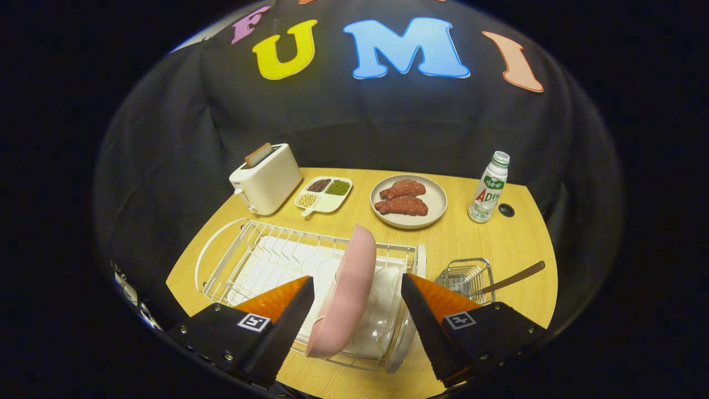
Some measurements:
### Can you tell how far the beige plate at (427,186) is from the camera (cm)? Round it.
50 cm

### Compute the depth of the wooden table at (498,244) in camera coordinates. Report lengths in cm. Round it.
32 cm

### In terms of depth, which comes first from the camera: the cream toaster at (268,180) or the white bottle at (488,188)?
the white bottle

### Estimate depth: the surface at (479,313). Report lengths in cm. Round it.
6 cm

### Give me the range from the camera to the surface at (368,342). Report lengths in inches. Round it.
8 in

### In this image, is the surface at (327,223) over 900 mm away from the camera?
no

